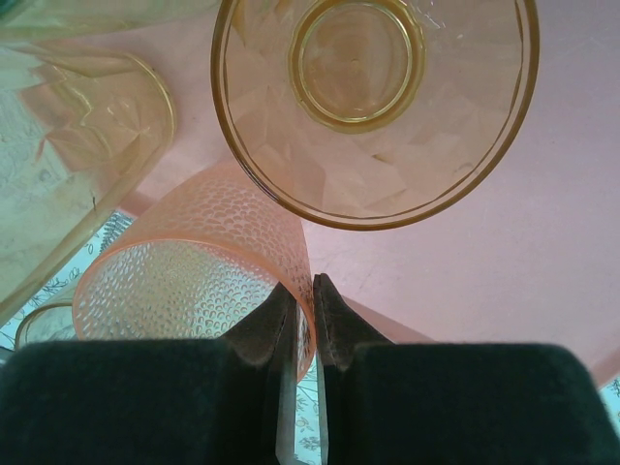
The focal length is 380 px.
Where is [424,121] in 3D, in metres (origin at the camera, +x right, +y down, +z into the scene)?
(0.056, -0.054, 0.187)

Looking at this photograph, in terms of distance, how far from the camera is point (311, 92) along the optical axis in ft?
0.597

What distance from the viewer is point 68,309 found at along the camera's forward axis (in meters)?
0.161

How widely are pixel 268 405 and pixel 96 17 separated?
0.197 metres

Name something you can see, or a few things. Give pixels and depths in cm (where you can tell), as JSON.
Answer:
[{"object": "dimpled orange glass", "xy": [194, 281]}, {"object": "tray", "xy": [484, 242], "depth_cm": 21.8}]

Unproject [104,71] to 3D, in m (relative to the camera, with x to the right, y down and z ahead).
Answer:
(-0.098, -0.075, 0.177)

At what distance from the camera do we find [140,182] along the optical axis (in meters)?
0.207

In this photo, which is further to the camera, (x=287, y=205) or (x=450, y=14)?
(x=450, y=14)

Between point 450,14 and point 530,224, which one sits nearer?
point 450,14

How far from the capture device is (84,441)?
0.029m

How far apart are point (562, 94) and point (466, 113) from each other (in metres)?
0.102

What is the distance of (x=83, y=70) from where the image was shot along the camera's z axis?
0.176 m

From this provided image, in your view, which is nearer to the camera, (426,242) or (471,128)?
(471,128)

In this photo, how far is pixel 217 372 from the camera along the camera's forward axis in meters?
0.032

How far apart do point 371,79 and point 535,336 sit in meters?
0.195

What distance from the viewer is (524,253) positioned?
219 millimetres

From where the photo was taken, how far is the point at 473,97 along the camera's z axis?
0.112 meters

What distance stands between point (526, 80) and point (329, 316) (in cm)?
7.7
